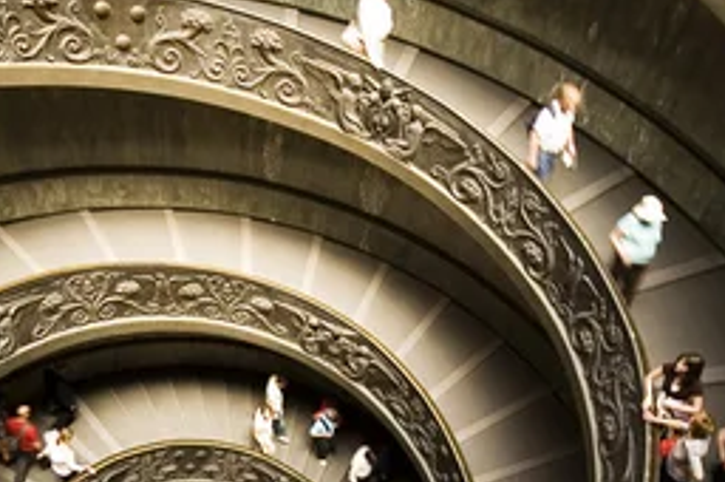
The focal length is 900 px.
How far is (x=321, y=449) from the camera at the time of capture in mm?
11790

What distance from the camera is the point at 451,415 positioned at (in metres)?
9.65

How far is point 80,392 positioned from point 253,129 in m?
4.46

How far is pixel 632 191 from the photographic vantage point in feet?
28.2

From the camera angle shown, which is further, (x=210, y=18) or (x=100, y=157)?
(x=100, y=157)

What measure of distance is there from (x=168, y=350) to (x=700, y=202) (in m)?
6.76

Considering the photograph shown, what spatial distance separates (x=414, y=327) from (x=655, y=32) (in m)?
3.98

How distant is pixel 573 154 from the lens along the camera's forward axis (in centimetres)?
795

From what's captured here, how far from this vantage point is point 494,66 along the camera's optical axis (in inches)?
371

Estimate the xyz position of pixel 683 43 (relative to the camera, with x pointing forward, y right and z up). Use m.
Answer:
(7.93, 2.60, 1.56)

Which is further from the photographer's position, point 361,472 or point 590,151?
point 361,472

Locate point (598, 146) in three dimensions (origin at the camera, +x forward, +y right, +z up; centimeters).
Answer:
(899, 222, 86)

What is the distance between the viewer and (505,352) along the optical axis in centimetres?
1002

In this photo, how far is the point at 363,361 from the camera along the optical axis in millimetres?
10084

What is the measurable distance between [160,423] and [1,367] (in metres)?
3.02

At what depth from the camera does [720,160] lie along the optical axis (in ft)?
26.0

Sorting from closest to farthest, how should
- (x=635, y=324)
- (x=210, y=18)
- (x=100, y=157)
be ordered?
(x=635, y=324), (x=210, y=18), (x=100, y=157)

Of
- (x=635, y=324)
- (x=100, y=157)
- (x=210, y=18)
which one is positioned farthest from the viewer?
(x=100, y=157)

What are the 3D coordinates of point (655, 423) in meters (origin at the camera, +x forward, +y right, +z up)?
(6.08, 1.95, -1.24)

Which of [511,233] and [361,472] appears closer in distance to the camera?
[511,233]

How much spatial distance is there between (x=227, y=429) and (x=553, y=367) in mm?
4824

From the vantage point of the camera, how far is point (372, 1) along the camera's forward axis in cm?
790

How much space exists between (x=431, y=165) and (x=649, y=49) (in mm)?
2051
